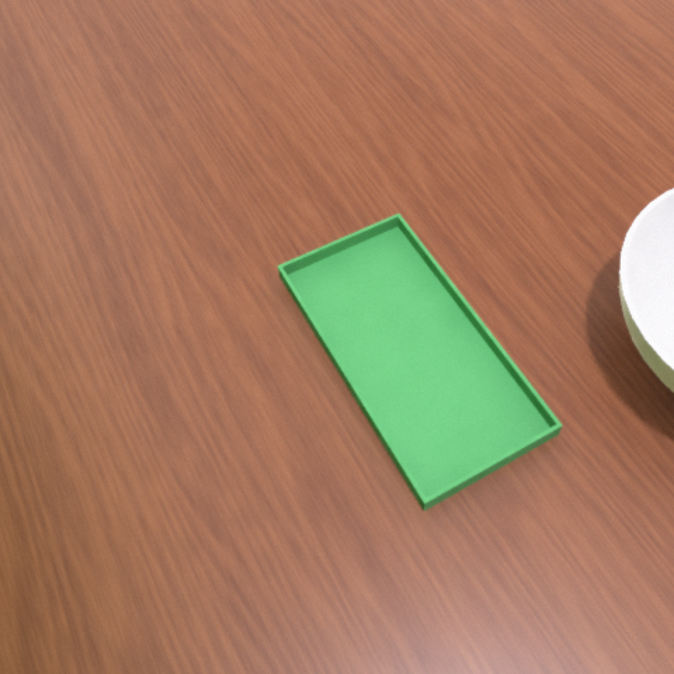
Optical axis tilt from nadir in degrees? About 33°
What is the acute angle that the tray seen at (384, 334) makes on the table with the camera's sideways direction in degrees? About 63°
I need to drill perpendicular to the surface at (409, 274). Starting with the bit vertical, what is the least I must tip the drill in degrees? About 0°
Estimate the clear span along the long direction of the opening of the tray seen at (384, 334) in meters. About 0.18 m
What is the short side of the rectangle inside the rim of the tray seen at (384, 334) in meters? About 0.09 m
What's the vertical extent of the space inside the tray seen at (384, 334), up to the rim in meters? About 0.01 m
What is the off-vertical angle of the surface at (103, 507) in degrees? About 90°
